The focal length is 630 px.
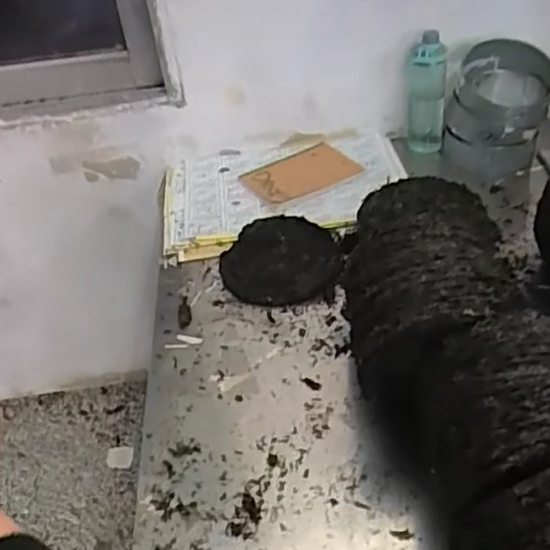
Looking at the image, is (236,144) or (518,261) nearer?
(518,261)

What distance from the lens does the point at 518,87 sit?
124.9 cm

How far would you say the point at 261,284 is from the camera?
981 mm

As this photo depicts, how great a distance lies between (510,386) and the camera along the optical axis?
56.1 cm

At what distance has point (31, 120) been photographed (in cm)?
119.5

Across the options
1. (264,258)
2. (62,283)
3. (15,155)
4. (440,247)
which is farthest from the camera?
(62,283)

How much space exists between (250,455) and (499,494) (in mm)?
331

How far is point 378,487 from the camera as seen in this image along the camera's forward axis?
0.716m

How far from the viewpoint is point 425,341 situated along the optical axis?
2.165 feet

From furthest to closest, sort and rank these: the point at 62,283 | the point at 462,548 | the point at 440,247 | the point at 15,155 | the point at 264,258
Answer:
1. the point at 62,283
2. the point at 15,155
3. the point at 264,258
4. the point at 440,247
5. the point at 462,548

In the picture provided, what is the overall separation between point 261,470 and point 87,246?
756 mm

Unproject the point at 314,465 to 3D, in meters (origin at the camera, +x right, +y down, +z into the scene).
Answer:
(0.047, 0.226, 0.744)

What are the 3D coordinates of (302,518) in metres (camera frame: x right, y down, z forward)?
(0.030, 0.270, 0.697)

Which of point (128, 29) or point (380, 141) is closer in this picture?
point (128, 29)

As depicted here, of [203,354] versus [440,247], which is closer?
[440,247]

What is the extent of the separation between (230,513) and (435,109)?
0.909 metres

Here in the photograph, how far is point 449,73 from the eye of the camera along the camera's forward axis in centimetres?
125.7

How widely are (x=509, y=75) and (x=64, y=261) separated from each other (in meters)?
1.000

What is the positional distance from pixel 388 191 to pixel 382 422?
1.291ft

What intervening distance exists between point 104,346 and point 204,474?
2.811ft

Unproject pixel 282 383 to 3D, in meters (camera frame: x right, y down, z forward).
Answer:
(0.011, 0.147, 0.849)

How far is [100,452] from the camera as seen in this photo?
1551 mm

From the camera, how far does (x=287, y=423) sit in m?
0.794
